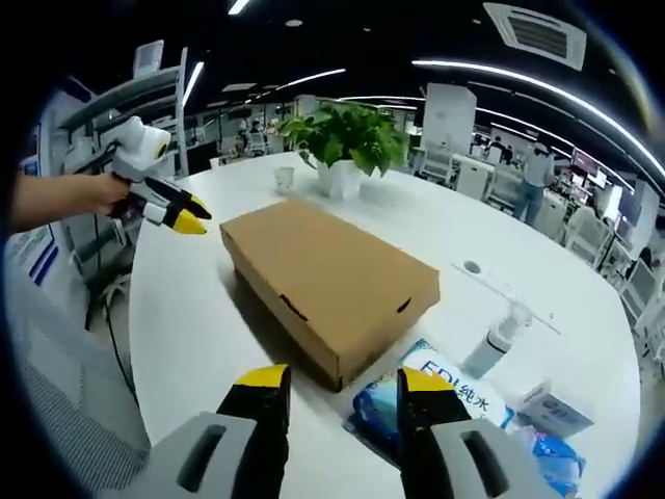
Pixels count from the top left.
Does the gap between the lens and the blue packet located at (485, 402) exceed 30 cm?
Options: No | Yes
No

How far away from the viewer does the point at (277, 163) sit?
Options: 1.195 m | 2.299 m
1.195 m

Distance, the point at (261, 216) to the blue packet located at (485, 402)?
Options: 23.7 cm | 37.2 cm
37.2 cm

